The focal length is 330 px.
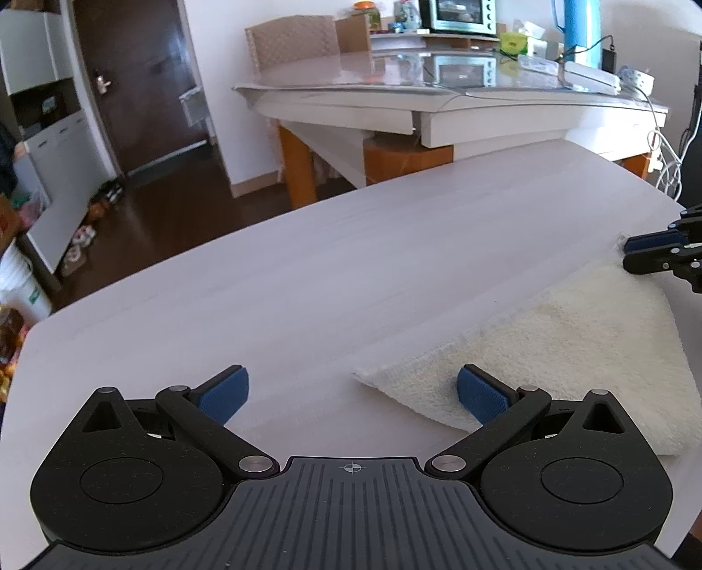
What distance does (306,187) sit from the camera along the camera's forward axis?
100.6cm

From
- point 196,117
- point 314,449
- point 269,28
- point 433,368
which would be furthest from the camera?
point 196,117

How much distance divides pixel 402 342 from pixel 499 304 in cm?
7.0

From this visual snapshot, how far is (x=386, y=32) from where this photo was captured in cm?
132.7

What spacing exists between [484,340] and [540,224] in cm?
15.0

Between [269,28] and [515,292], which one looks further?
[269,28]

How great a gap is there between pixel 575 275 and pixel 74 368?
0.400 metres

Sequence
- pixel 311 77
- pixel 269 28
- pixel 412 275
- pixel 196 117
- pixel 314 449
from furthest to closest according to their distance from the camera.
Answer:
1. pixel 196 117
2. pixel 269 28
3. pixel 311 77
4. pixel 412 275
5. pixel 314 449

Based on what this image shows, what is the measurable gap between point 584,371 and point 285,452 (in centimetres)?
16.6

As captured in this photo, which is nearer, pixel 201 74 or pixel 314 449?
pixel 314 449

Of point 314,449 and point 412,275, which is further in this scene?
point 412,275

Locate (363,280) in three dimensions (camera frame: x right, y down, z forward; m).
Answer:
(0.009, -0.007, 0.229)

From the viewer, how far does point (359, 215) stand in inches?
11.51

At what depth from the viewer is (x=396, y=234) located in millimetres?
265

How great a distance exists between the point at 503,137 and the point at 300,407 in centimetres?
39.7

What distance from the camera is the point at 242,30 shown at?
117.6 centimetres

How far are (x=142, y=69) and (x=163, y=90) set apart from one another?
0.326 meters

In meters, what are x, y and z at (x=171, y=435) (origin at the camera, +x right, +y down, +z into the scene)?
(-0.054, 0.044, 0.081)

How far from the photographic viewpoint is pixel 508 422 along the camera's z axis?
76 mm

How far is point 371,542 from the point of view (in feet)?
0.128

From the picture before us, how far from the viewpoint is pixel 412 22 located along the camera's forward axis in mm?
1277

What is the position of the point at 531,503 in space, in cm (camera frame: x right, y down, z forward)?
(3.2, 3.7, 4.2)

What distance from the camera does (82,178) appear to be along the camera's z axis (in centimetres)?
184.9
